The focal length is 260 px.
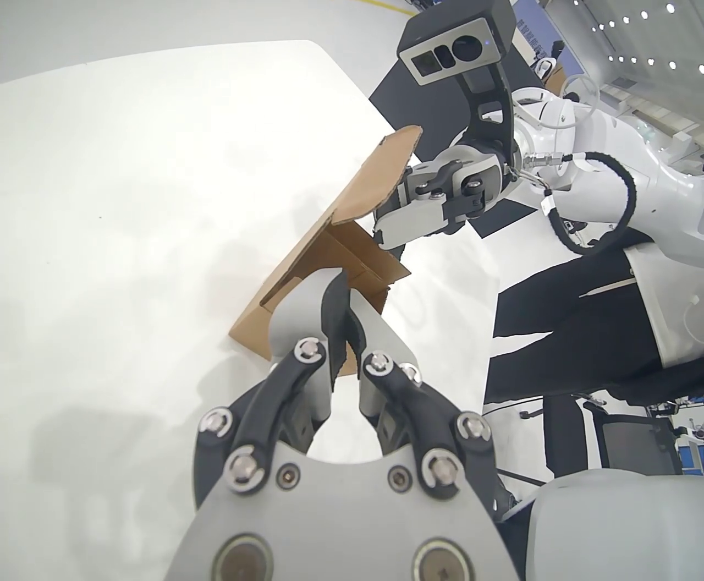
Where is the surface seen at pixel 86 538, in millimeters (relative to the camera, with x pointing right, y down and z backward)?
(-146, 139, -128)

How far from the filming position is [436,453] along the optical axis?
0.061 meters

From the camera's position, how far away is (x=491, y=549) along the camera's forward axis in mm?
47

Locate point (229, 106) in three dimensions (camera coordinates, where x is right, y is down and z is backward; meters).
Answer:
(-0.133, -0.219, -0.296)

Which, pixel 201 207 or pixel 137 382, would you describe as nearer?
pixel 137 382

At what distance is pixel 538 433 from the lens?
174.7 cm

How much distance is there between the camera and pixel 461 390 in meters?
0.355

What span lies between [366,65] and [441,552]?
304.8 cm

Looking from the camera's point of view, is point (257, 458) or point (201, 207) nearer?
point (257, 458)

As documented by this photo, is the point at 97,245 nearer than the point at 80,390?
No

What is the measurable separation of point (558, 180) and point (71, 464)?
0.459 meters

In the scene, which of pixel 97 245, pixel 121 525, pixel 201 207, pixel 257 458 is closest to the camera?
pixel 257 458

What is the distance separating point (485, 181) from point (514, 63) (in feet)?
2.992

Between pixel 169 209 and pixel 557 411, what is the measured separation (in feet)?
5.212

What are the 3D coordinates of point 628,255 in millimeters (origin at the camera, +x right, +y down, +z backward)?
(657, -90, -557)

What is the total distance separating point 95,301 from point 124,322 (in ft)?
0.076

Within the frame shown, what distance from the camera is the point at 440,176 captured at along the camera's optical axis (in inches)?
6.90

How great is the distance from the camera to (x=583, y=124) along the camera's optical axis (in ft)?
0.802

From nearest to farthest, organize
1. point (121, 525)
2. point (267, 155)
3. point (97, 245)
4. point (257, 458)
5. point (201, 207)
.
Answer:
point (257, 458), point (121, 525), point (97, 245), point (201, 207), point (267, 155)

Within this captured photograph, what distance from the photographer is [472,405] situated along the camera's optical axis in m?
0.358

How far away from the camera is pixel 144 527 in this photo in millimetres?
145

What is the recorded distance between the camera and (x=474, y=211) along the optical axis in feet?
0.582
